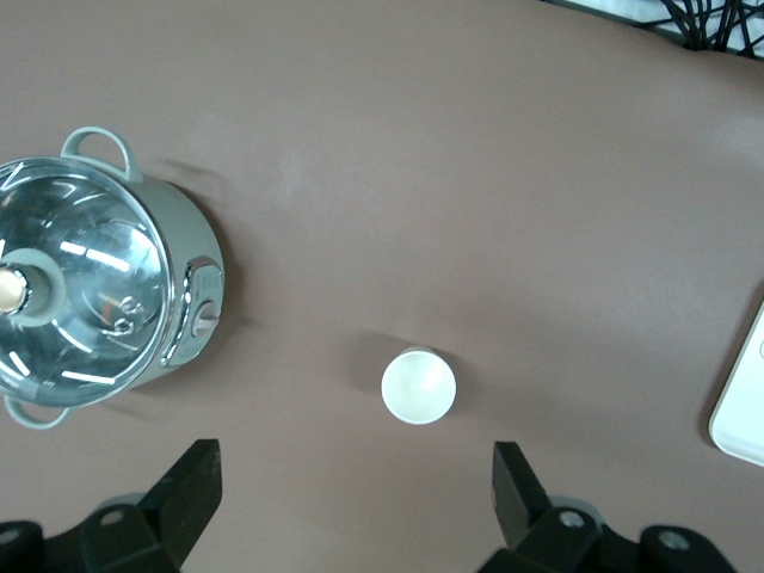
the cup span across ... 8 cm.
